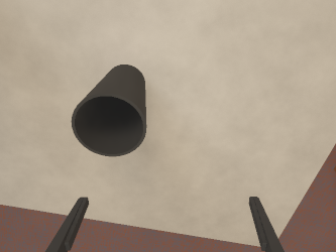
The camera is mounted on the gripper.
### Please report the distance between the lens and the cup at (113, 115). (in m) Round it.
0.34

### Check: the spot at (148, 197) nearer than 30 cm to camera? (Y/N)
N

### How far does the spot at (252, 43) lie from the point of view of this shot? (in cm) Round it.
34

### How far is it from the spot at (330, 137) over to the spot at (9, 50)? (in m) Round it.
0.44

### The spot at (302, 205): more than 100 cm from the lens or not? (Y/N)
Y

